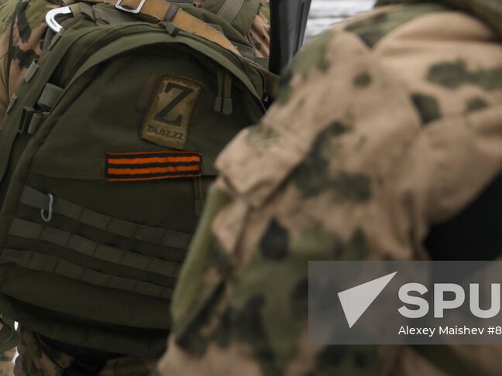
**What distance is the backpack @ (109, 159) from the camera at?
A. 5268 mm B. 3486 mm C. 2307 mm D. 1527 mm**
D.

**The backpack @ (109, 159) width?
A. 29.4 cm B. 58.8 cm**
A.

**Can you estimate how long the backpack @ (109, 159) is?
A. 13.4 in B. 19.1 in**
B.

